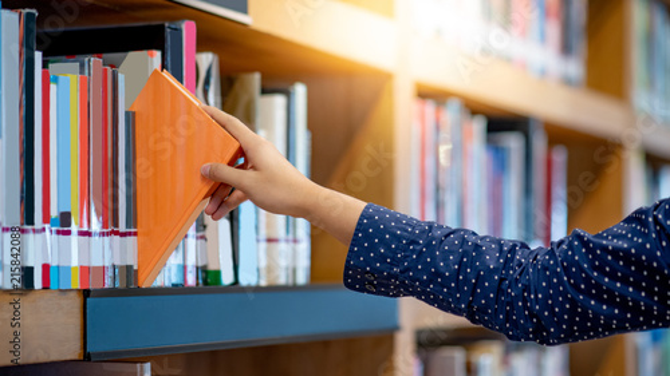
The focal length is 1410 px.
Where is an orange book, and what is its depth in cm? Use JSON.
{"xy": [173, 166], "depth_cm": 149.0}
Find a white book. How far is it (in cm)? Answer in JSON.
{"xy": [304, 169], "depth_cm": 178.3}
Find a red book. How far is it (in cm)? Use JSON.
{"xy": [83, 186], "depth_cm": 143.2}
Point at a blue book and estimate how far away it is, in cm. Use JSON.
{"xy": [62, 179], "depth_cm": 141.4}
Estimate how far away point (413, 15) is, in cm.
194.5
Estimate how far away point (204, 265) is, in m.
1.593
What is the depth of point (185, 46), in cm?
153.8
